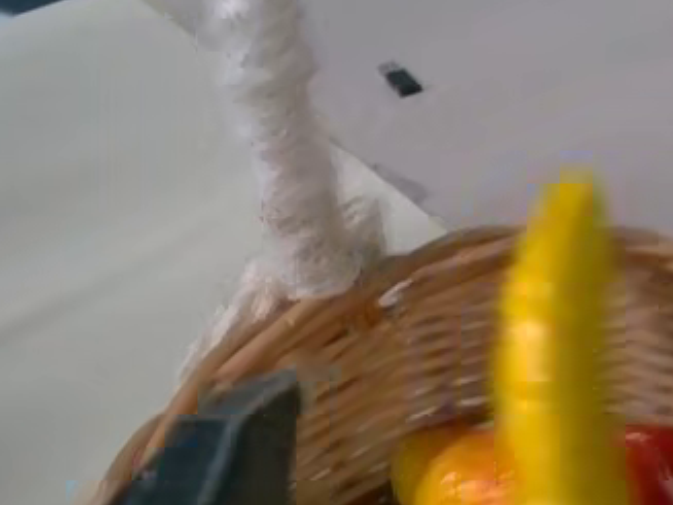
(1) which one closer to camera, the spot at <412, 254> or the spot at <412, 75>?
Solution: The spot at <412, 254> is closer.
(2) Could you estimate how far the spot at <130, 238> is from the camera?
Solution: The spot at <130, 238> sits about 15.5 inches away.
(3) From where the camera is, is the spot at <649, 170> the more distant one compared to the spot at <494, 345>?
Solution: Yes.
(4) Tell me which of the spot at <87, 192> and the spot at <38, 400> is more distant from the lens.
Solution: That would be the spot at <87, 192>.
